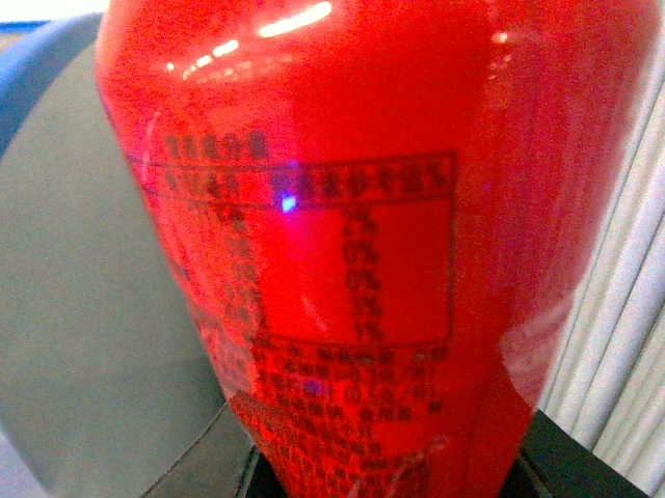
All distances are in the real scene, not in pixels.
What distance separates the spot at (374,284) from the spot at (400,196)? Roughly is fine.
1 cm
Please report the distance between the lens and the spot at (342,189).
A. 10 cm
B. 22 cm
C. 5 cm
C.
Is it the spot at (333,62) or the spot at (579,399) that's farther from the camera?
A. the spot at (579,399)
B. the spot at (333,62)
A.
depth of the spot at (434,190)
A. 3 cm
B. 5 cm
B.
